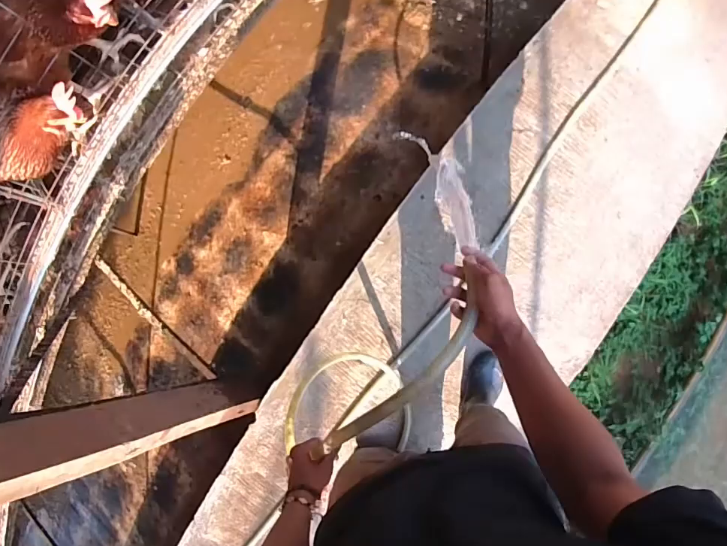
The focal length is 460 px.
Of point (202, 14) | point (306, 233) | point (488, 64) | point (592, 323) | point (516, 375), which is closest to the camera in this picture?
point (516, 375)

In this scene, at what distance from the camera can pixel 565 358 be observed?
1318mm

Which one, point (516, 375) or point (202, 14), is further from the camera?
point (202, 14)

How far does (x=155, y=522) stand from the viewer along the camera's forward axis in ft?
6.534

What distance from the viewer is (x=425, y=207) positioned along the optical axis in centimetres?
137.4

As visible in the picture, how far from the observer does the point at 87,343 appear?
7.643ft

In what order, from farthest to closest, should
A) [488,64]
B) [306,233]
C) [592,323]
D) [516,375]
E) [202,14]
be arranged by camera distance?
[306,233] → [488,64] → [592,323] → [202,14] → [516,375]

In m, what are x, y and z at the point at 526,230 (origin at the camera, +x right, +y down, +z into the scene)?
(0.495, -0.134, 1.349)

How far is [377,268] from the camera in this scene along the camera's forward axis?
1.408 meters

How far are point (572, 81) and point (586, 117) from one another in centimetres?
13.7

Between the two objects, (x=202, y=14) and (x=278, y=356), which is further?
(x=278, y=356)

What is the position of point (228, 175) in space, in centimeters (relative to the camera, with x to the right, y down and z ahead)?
(-65.9, -47.2, 214.7)

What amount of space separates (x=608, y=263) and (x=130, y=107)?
133.0 cm

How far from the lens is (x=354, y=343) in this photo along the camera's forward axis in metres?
1.402

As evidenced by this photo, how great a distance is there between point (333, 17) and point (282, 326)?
1584mm

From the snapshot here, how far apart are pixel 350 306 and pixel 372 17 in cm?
149.0

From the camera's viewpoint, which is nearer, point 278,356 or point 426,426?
point 426,426

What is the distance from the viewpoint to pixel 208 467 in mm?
1929

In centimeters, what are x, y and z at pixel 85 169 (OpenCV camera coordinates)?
(-42.2, -15.8, 59.1)

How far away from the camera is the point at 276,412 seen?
4.673 feet

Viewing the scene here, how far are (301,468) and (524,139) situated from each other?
1.176 meters

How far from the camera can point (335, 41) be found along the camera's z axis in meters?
2.116

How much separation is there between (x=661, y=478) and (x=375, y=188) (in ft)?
5.387
